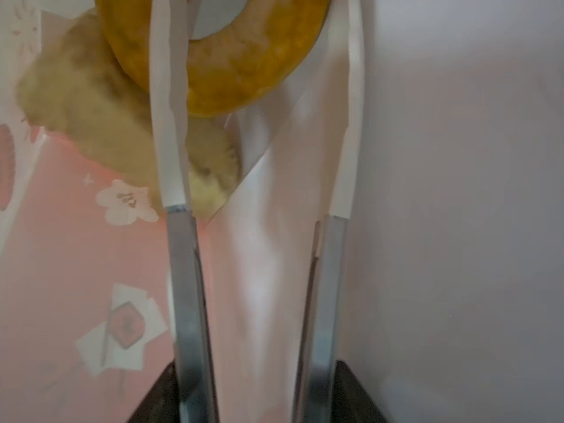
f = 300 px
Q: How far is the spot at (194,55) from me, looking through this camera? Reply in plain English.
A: 110 mm or so.
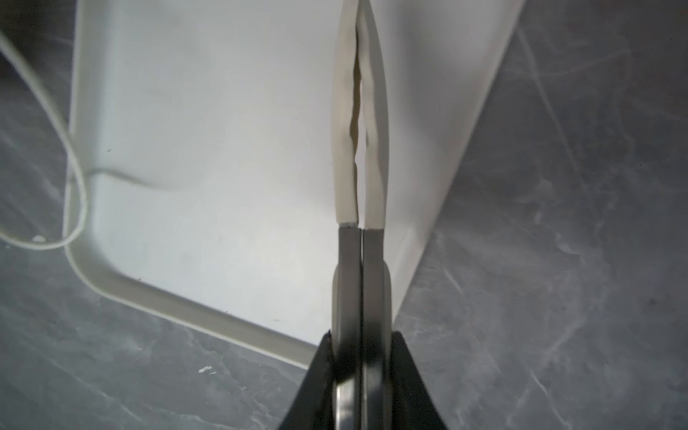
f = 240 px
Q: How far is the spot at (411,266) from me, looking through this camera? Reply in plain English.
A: 154 mm or so.
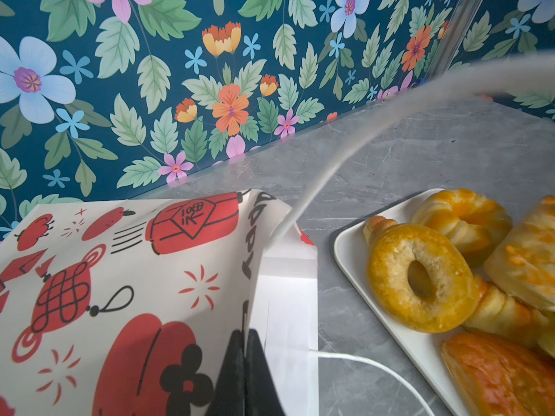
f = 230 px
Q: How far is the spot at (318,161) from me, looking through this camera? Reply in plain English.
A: 433 mm or so.
